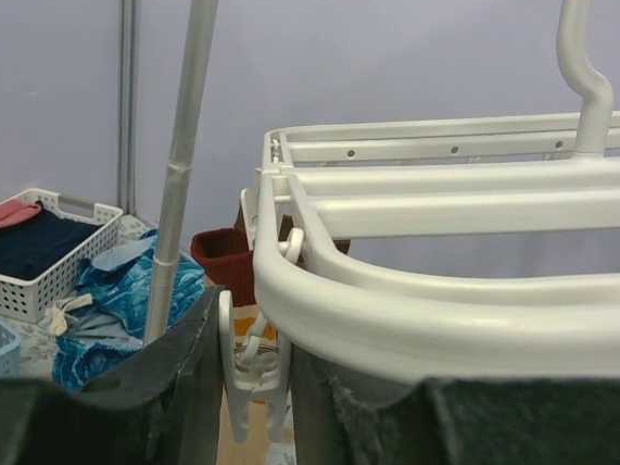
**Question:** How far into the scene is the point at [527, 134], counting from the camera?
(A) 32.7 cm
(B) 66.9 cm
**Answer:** (A) 32.7 cm

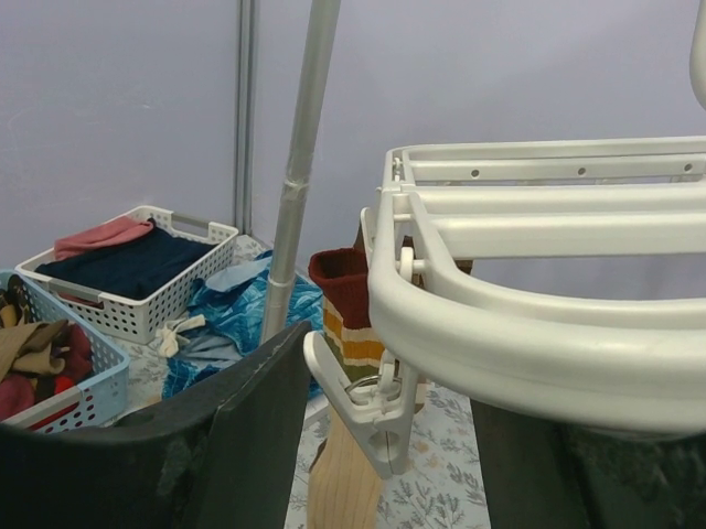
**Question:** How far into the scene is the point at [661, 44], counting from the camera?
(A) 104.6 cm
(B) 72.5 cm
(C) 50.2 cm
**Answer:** (C) 50.2 cm

